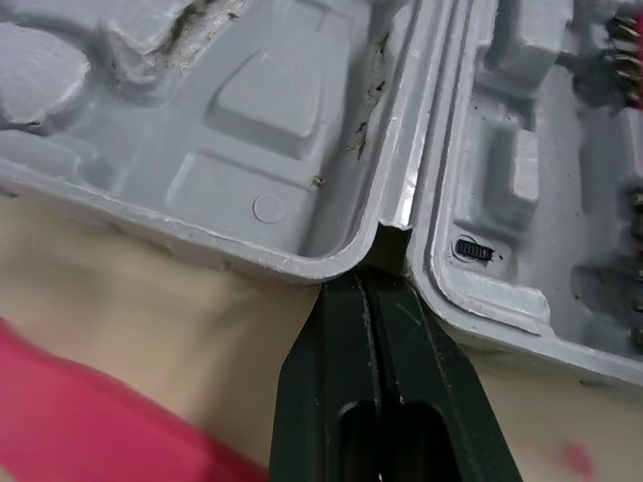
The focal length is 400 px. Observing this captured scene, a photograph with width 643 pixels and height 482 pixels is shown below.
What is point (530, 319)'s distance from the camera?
0.078m

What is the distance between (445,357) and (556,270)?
0.206 ft

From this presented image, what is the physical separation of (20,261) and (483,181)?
0.118m

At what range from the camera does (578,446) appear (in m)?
0.091

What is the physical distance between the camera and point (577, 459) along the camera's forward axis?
0.295 feet

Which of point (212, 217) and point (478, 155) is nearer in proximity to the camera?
point (212, 217)

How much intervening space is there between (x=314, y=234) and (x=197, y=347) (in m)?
0.037

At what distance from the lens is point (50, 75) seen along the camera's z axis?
0.088 meters

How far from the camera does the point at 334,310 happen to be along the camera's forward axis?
0.225 feet

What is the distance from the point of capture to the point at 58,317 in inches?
3.41

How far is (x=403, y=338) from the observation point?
0.208 feet

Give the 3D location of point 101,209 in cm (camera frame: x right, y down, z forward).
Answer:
(-4.5, -0.7, 7.9)

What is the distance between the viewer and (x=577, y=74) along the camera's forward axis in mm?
138

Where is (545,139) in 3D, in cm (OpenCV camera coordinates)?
(6.9, -3.3, 12.5)

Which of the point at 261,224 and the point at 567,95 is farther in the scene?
the point at 567,95

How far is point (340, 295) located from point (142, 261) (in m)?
0.050

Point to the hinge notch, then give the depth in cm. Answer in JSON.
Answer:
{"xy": [387, 235], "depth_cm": 8.1}

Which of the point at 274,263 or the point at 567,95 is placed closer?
the point at 274,263
